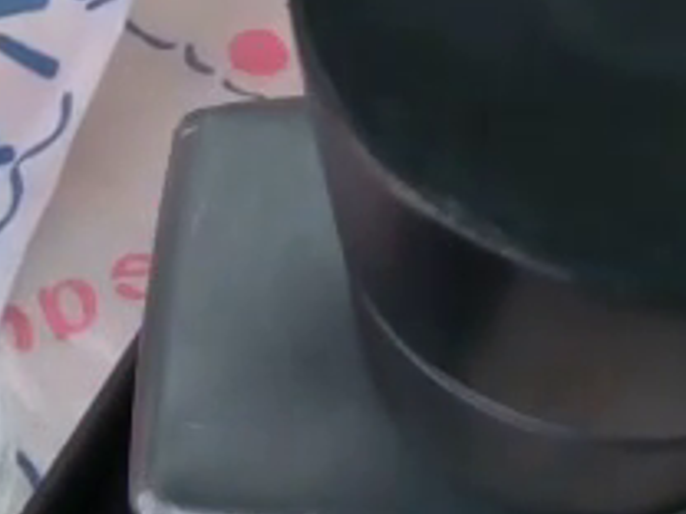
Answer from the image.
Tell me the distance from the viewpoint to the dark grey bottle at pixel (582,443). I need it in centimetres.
5.6 centimetres, roughly.
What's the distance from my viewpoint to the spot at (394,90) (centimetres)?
Depth: 4.7 centimetres.
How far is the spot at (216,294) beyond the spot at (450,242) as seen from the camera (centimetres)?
Estimated 3.3 centimetres.
